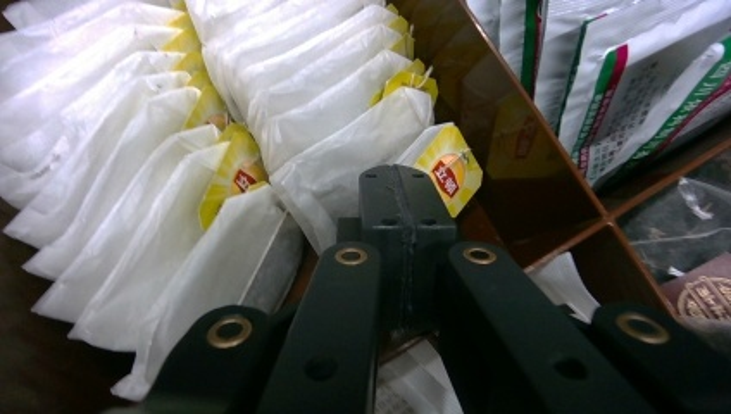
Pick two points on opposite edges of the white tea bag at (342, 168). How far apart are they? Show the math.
Actual size: about 5.2 cm
Edge pixels: (295, 216), (419, 92)
Size in the image = sqrt((419 - 295)^2 + (216 - 92)^2) = 175 px
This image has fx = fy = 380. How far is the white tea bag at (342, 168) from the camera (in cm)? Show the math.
Depth = focal length * actual size / size in the image = 380 * 5.2 / 175 = 11.3 cm
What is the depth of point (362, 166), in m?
0.107
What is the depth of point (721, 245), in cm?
9.6
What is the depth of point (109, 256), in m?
0.087
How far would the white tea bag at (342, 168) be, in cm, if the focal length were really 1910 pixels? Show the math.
Depth = focal length * actual size / size in the image = 1910 * 5.2 / 175 = 56.8 cm
